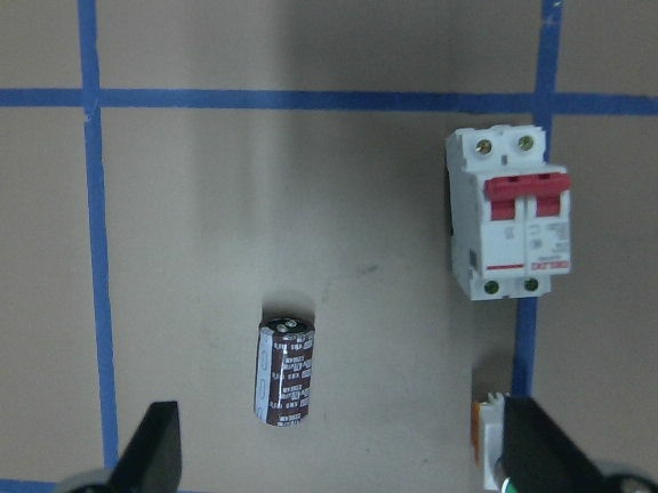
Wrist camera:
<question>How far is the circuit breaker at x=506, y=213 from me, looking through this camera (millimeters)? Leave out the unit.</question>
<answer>235</answer>
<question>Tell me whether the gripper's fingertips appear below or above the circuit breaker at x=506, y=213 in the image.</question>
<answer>Below.</answer>
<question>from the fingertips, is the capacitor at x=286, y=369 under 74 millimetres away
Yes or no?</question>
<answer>No.</answer>
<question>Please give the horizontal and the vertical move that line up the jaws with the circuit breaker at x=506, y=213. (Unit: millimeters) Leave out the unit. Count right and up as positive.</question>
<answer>81, 53</answer>
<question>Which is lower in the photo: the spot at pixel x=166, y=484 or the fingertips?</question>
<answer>The spot at pixel x=166, y=484.</answer>
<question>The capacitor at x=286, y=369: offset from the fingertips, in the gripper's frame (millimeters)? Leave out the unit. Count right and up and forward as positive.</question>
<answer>-18, -34, 118</answer>
